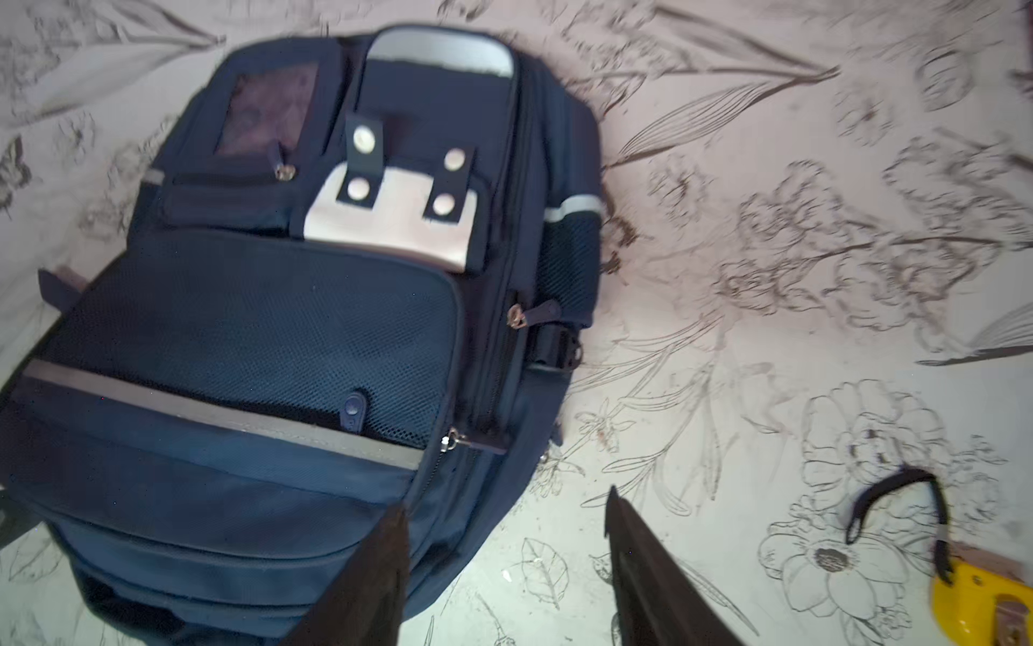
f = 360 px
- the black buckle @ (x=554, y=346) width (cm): 4
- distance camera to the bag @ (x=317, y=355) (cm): 21
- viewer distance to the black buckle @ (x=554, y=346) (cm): 24
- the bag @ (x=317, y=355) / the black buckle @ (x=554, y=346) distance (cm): 14
